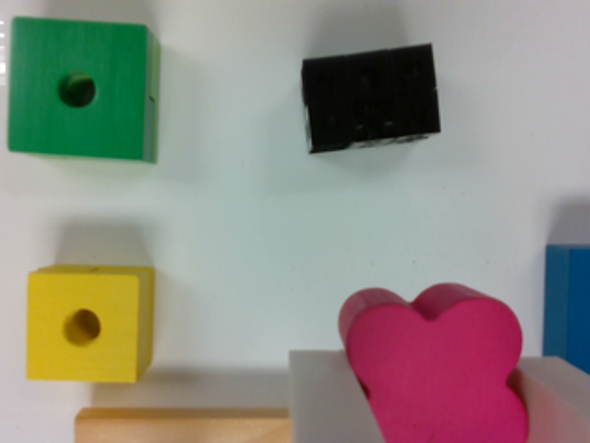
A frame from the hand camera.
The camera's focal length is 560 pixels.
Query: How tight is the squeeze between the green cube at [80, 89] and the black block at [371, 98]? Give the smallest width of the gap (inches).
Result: 2.7 in
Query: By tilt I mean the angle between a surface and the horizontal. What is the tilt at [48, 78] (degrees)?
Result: 1°
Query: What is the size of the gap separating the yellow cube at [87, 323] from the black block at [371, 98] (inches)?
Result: 3.8 in
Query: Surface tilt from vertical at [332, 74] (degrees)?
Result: 80°
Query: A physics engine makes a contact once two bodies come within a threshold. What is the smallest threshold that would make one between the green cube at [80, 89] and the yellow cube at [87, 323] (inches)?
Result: 2.0 in
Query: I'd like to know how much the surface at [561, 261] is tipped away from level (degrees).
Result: 88°
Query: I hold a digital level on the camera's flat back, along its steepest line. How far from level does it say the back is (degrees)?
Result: 3°
